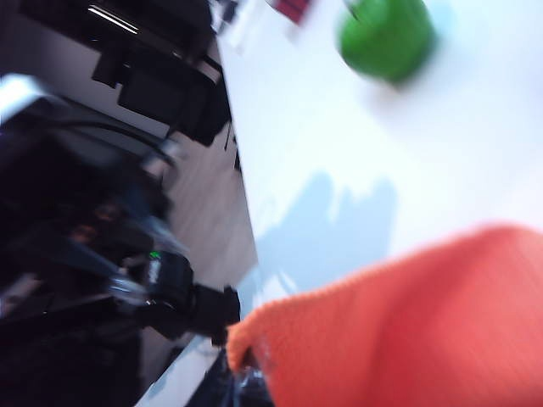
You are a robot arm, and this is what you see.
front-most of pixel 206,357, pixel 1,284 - Pixel 1,284.
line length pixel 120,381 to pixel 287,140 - 225.6 centimetres.
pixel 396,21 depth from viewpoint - 29.7 centimetres.
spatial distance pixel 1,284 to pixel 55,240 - 5.3 centimetres.
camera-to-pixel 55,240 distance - 23.9 centimetres.
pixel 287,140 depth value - 51.3 centimetres.
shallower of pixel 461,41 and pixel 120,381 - Pixel 461,41.
